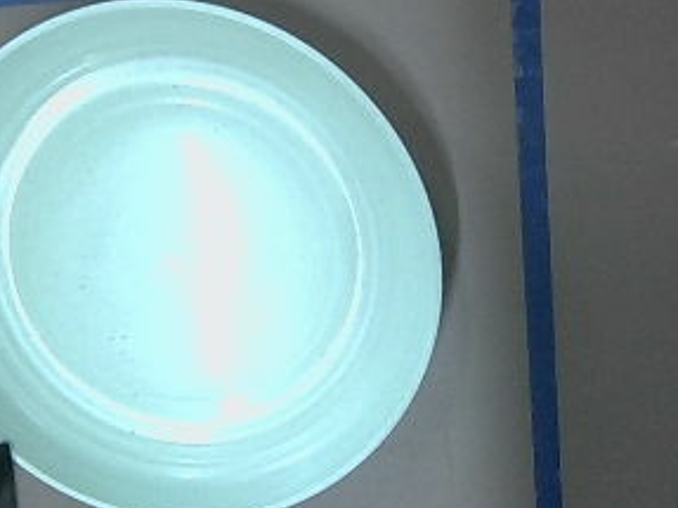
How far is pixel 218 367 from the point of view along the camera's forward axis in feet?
1.398

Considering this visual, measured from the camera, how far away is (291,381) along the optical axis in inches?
16.69

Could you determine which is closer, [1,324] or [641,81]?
[641,81]

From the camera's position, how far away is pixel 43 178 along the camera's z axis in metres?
0.409

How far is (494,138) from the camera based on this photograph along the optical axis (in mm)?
398

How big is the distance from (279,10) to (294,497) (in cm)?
18.1

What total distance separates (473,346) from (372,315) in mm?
42

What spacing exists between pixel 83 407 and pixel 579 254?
0.199 metres

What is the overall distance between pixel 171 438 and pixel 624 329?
0.177 meters

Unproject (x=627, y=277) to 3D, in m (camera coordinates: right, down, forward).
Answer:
(0.104, 0.008, 0.409)

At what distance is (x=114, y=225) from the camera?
1.356 ft

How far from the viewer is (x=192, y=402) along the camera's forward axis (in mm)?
431

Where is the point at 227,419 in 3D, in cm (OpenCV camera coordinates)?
(-4.3, 6.4, 43.1)

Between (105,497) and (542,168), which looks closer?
(542,168)

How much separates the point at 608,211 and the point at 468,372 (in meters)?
0.080

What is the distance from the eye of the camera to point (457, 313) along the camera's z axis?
419 mm

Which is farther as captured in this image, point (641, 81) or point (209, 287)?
point (209, 287)

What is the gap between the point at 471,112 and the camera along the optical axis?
0.396 metres

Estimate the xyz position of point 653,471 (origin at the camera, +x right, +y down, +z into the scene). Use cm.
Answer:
(11.8, 8.2, 43.1)

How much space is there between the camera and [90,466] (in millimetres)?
434

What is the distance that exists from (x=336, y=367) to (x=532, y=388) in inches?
2.93
